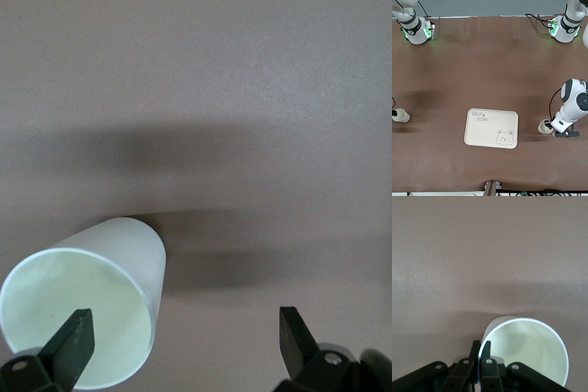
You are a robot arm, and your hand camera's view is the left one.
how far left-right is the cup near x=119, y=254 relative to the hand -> 3.2 centimeters left
